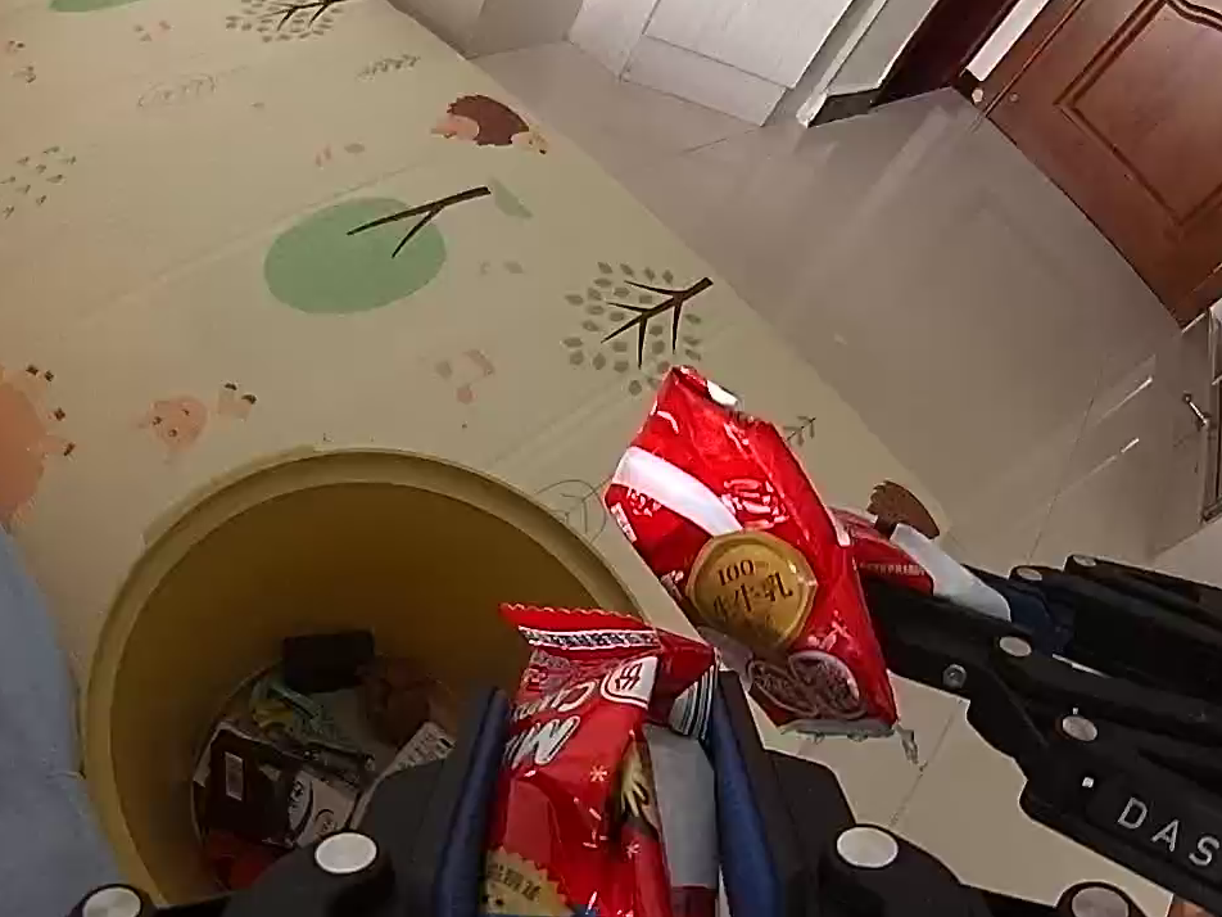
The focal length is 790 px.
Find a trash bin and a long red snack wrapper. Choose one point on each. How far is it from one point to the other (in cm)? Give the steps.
Trash bin: pixel (411, 551), depth ≈ 45.7 cm
Long red snack wrapper: pixel (711, 493), depth ≈ 13.5 cm
Offset in the image plane ≈ 13.5 cm
Depth offset = 45.7 - 13.5 = 32.2 cm
Straight-line distance = √(offset in the image plane² + depth offset²) = √(13.5² + 32.2²) = 34.9 cm
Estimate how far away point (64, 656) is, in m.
0.29
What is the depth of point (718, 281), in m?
1.00
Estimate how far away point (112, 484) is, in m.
0.58
